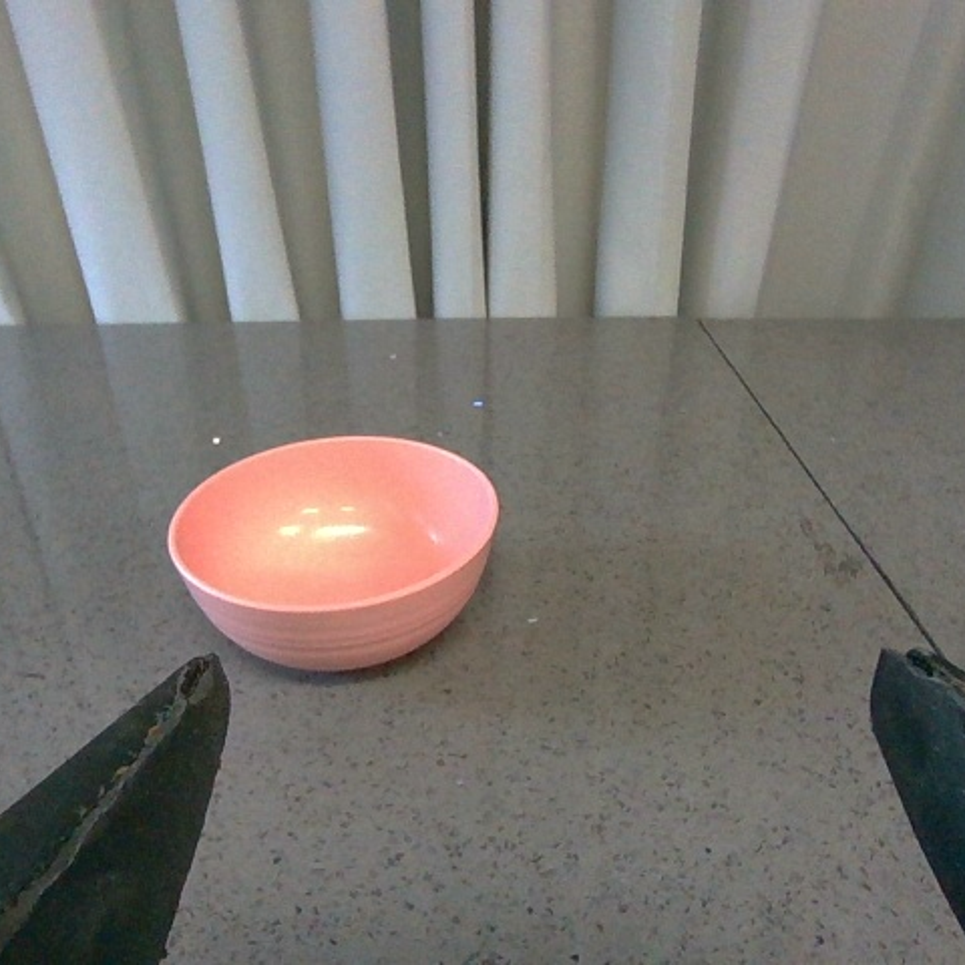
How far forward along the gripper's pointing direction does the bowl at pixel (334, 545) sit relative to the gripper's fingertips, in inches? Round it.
10 inches in the pointing direction.
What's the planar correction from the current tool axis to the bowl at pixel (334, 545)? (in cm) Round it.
It's 7 centimetres to the left and 15 centimetres down in the gripper's frame.
